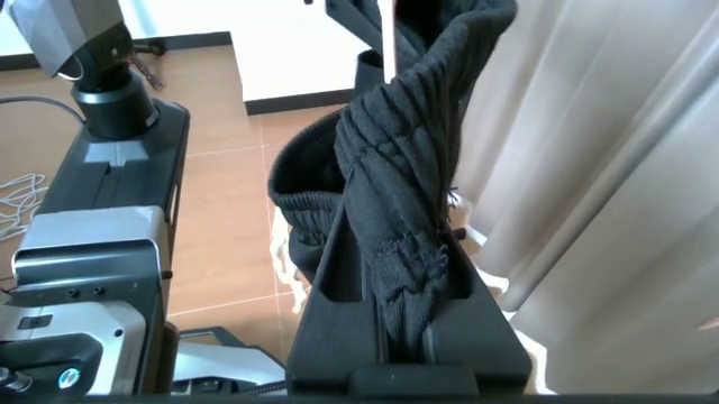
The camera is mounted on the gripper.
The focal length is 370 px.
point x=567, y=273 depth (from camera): 970 mm
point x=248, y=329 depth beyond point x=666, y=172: 531 mm
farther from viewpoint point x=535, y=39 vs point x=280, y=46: point x=280, y=46
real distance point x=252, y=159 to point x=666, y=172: 1541 mm
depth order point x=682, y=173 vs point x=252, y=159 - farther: point x=252, y=159
